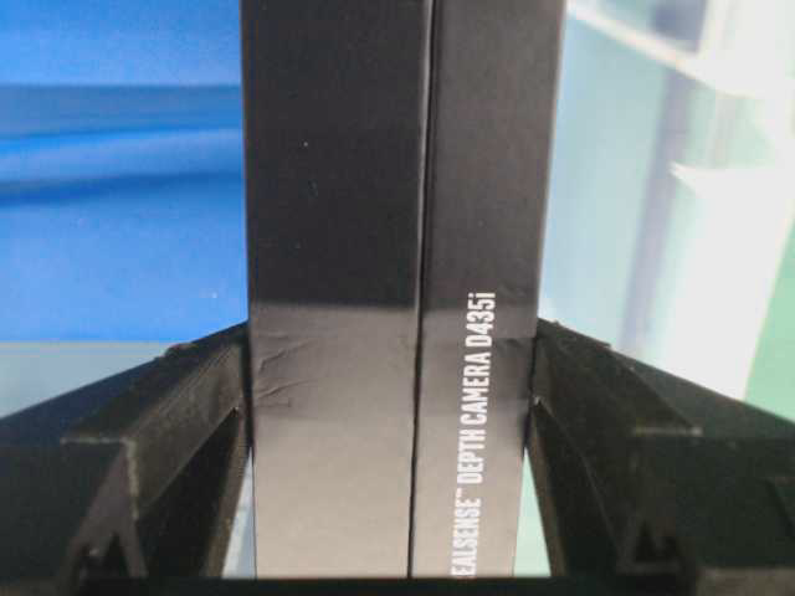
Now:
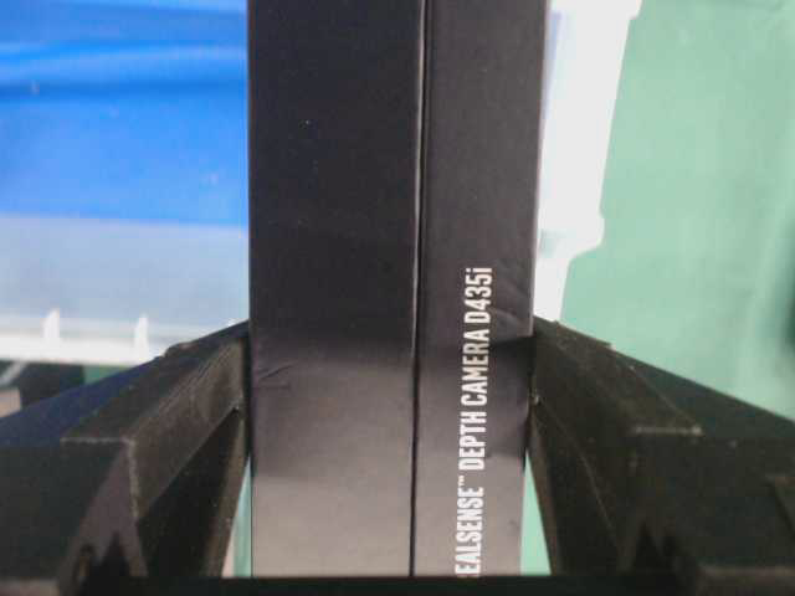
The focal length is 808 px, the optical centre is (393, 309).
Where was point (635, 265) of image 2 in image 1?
hidden
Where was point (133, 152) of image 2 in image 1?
[112, 268]
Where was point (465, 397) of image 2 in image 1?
moved
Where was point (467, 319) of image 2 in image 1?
moved
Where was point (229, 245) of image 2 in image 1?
hidden
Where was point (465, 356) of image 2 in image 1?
moved
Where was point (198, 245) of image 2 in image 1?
hidden
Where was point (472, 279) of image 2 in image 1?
moved
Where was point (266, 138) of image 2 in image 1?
moved
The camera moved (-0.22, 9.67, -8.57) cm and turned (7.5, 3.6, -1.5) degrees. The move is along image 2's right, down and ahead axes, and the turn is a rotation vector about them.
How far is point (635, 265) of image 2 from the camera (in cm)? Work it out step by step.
Same point in image 1: hidden, so can't triangulate
Depth ≈ 44.9 cm
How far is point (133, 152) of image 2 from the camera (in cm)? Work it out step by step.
Same point in image 1: (112, 268)
Lens distortion: small
Without the rotation = (112, 268) rotated by (-7.5, -3.6, 1.5) degrees = (53, 366)
Parallax in y = 366 - 152 = 214 px
Pixels from centre = 366 - 309 = 57 px
Depth = (focal length × move down - pixels from centre × move ahead) / parallax = (808 × 9.67 - 57 × (-8.57)) / 214 = (7813.36 - (-488.49)) / 214 = 8301.85 / 214 = 38.8 cm
